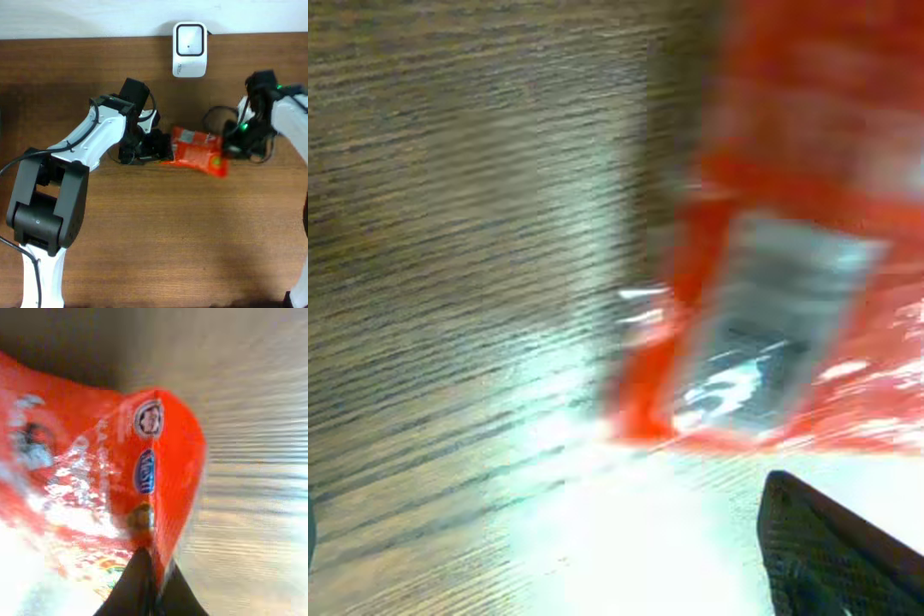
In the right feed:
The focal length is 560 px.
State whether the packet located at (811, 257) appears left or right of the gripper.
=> The packet located at (811, 257)? right.
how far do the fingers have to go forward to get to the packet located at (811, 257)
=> Approximately 40 millimeters.
